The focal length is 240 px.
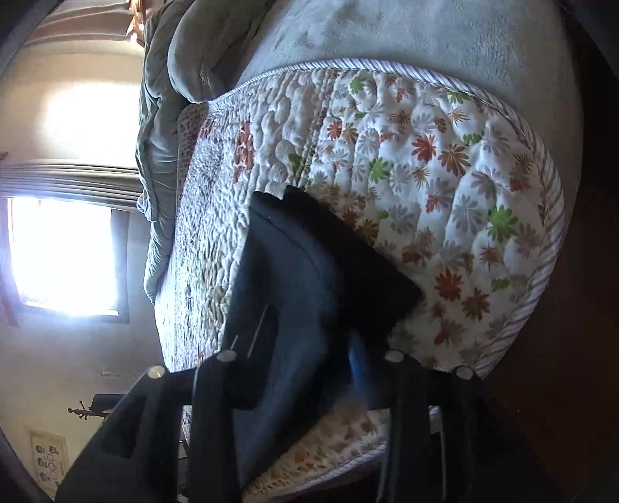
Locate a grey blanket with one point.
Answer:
(387, 34)

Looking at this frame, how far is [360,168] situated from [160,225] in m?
1.077

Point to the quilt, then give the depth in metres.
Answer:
(445, 174), 0.097 metres

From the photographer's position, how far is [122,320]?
2014mm

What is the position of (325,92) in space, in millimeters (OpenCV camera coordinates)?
(13, -132, 166)

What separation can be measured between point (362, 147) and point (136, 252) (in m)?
2.496

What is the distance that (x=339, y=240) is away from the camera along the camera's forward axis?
13.4 cm

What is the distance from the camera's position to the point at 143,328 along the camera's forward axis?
2201 millimetres

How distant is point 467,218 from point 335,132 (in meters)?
0.111

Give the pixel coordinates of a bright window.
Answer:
(61,252)

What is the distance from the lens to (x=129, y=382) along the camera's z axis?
2016 millimetres

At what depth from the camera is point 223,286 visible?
0.930 feet

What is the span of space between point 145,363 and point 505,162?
3503mm

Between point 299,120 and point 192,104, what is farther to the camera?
point 192,104

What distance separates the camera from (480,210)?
85 mm

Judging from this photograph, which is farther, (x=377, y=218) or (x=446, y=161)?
(x=377, y=218)

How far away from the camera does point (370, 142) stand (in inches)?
5.20

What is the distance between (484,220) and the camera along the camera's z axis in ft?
0.277

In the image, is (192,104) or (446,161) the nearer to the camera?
(446,161)

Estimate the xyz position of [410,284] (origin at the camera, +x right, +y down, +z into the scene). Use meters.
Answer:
(0.051, 0.016, 0.112)
